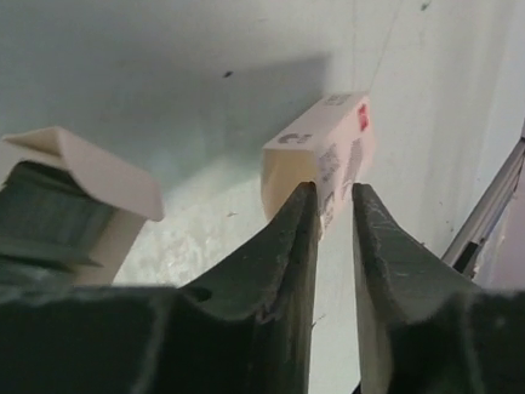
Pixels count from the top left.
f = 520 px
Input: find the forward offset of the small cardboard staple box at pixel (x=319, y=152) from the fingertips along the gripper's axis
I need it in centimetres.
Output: 0.8
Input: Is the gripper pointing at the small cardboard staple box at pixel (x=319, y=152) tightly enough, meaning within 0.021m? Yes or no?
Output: yes
